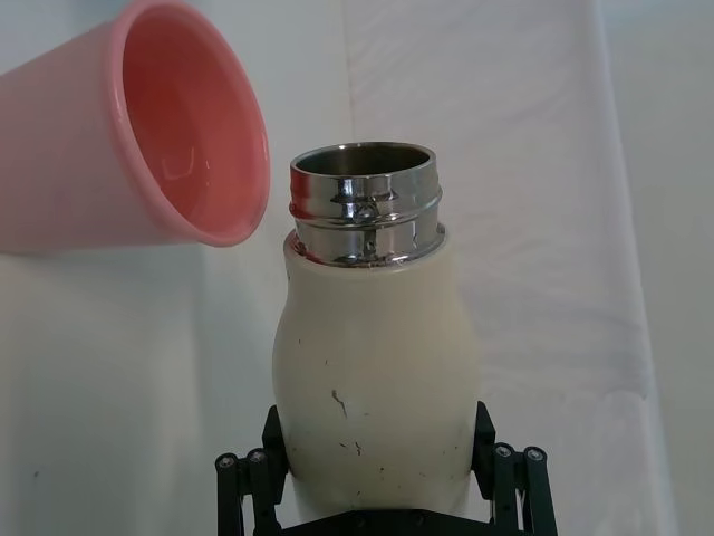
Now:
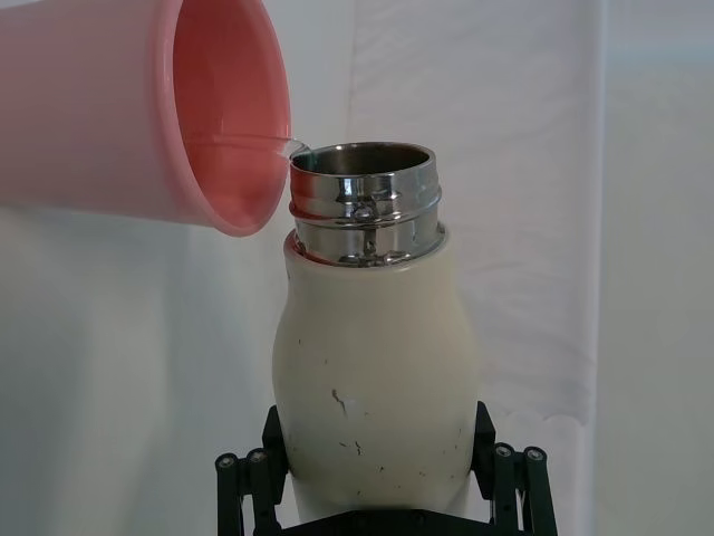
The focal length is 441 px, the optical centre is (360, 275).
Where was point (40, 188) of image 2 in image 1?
[44, 231]
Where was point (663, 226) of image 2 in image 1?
[698, 178]
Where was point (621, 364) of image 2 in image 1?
[677, 330]
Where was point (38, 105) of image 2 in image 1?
[23, 155]
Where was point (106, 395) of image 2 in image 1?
[144, 419]
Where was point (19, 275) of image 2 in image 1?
[46, 315]
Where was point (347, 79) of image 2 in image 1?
[347, 90]
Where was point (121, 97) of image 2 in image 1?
[86, 134]
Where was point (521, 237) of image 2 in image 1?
[545, 214]
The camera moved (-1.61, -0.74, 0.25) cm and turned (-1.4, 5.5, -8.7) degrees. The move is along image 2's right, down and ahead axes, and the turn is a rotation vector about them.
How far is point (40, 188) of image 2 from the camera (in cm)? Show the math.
Match in image 1: (44, 231)
Lens distortion: small
Without the rotation = (44, 231) rotated by (1.4, -5.5, 8.7) degrees = (-14, 162)
Shift in x = -14 - 40 = -54 px
Pixels from centre = -14 - 360 = -374 px
Depth = (focal length · move right - pixels from centre · move ahead) / shift = (441 · (-1.61) - (-374) · 0.25) / (-54) = (-710.01 - (-93.5)) / (-54) = -616.51 / (-54) = 11.4 cm
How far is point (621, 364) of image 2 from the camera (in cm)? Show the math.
Match in image 1: (677, 330)
Lens distortion: small
Without the rotation = (677, 330) rotated by (1.4, -5.5, 8.7) degrees = (606, 357)
Shift in x = 606 - 621 = -15 px
Pixels from centre = 606 - 360 = 246 px
Depth = (focal length · move right - pixels from centre · move ahead) / shift = (441 · (-1.61) - 246 · 0.25) / (-15) = (-710.01 - 61.5) / (-15) = -771.51 / (-15) = 51.4 cm
